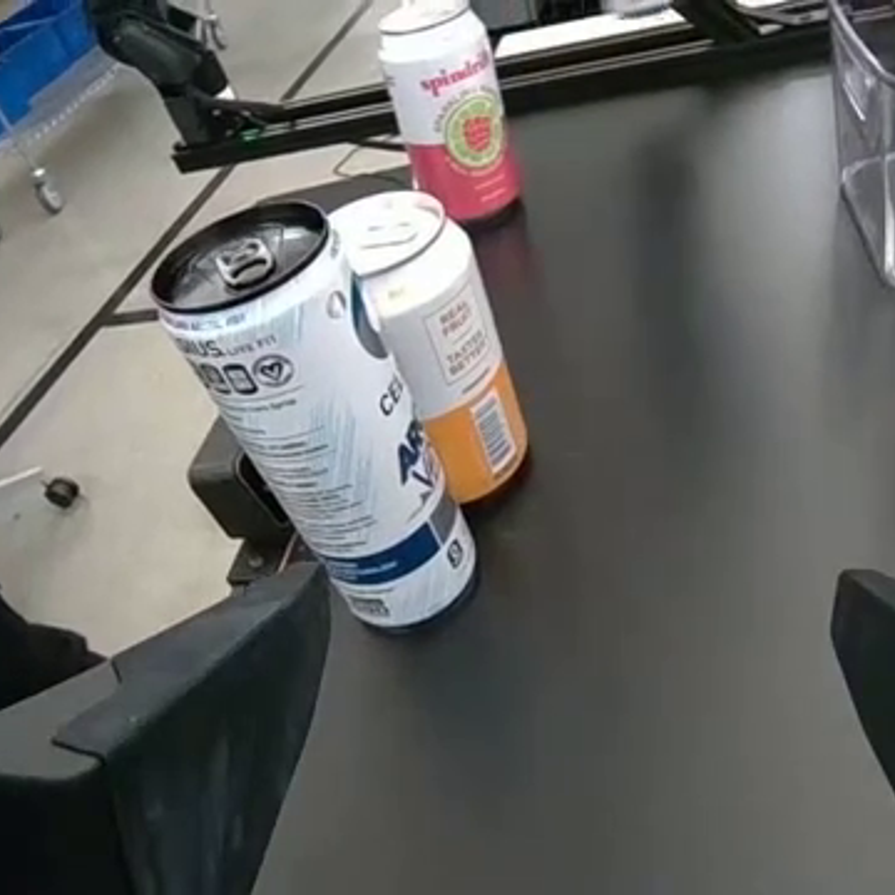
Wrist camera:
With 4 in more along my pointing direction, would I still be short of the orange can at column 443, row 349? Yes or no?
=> yes
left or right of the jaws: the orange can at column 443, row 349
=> Easy: left.
